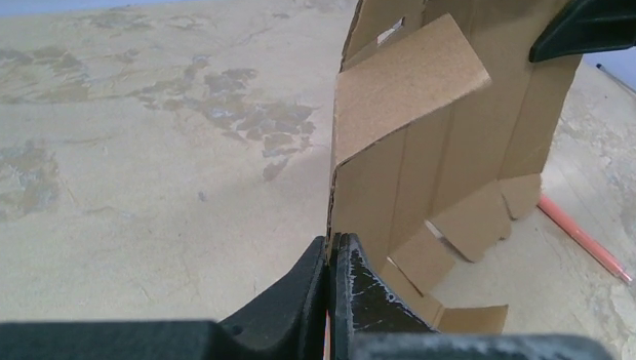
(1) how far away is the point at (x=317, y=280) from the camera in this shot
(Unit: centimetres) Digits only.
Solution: 10.3
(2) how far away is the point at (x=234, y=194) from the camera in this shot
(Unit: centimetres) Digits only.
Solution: 35.6
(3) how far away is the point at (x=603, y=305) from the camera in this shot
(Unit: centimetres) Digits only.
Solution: 32.3
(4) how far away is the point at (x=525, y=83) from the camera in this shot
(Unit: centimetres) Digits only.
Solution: 31.0
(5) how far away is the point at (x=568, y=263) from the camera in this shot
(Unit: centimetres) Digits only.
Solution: 35.0
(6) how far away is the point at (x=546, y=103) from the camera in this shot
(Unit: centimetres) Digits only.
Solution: 33.2
